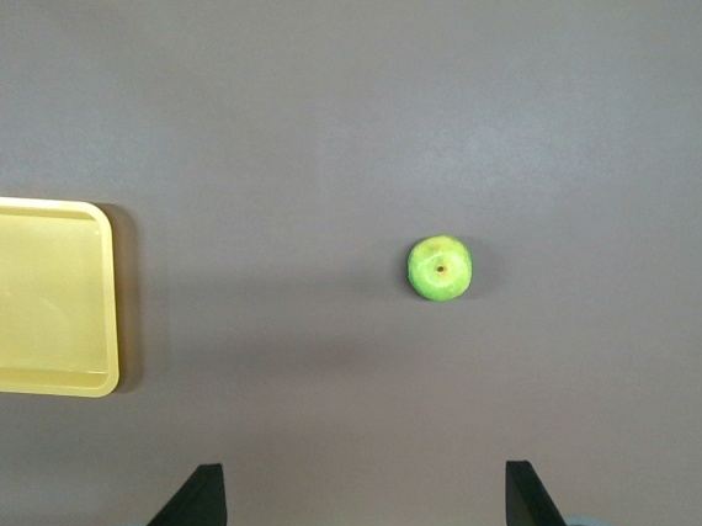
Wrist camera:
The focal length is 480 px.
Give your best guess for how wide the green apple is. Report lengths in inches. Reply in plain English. It measures about 2.9 inches.
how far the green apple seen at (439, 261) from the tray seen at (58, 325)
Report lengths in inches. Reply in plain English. Somewhere around 21.2 inches.
